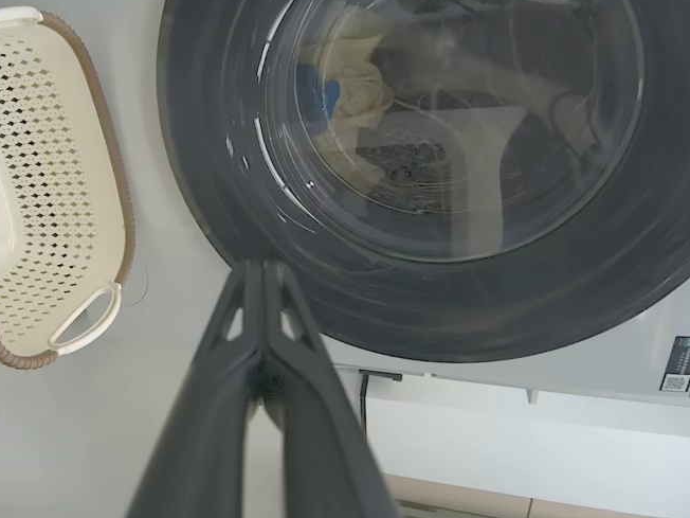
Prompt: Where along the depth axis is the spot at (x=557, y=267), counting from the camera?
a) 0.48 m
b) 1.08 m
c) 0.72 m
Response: a

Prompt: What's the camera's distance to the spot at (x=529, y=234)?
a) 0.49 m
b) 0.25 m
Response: a

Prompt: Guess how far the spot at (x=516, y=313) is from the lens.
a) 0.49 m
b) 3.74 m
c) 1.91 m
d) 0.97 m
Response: a

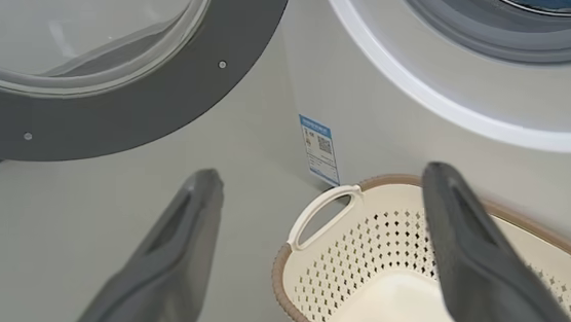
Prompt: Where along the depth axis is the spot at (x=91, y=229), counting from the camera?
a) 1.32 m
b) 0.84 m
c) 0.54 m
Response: b

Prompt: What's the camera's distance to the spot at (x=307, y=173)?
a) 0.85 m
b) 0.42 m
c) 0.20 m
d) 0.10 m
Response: a

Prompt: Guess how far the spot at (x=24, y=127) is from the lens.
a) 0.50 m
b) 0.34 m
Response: a

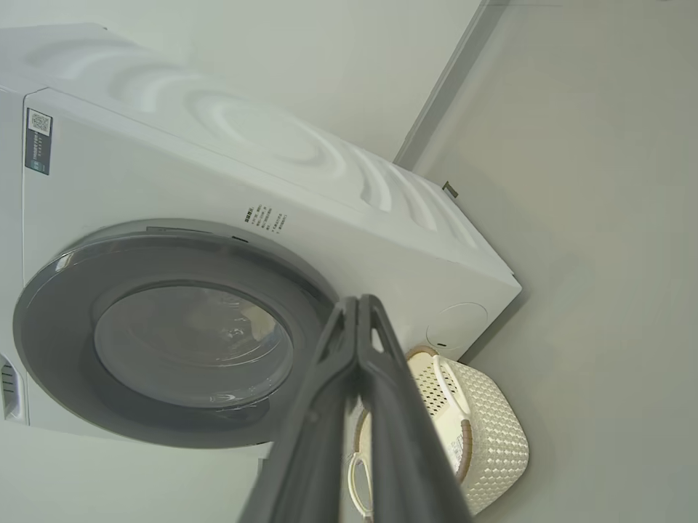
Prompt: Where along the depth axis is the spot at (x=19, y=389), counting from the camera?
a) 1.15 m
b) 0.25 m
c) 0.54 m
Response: c

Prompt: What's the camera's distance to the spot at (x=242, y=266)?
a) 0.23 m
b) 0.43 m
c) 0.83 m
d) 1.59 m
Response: b

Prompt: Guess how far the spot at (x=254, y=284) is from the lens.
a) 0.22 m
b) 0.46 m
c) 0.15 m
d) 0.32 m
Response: b

